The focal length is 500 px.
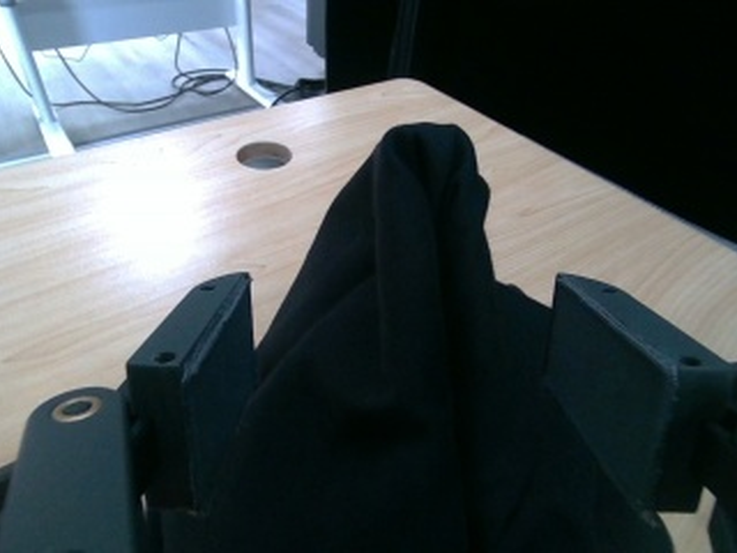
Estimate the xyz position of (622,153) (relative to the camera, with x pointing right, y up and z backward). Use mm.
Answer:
(663, 322, -1310)

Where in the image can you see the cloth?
(394, 346)

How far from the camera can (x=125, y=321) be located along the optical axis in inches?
11.69

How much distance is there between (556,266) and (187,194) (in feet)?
0.953

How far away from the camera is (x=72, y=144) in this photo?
5.485ft

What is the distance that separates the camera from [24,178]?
39.3cm

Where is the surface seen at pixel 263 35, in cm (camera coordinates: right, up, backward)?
(-55.7, 128.0, -263.6)

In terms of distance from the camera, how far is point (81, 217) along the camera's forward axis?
0.363 meters

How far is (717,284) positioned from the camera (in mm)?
373

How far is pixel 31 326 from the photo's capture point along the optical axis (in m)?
0.287

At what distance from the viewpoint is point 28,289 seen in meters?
0.308

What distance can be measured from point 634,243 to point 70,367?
1.334 feet

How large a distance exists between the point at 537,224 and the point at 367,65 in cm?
140.4

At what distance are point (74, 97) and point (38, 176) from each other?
6.112 feet

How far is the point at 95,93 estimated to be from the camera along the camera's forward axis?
6.445 feet

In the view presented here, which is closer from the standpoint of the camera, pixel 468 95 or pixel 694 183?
pixel 694 183

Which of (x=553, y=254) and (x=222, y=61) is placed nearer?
(x=553, y=254)
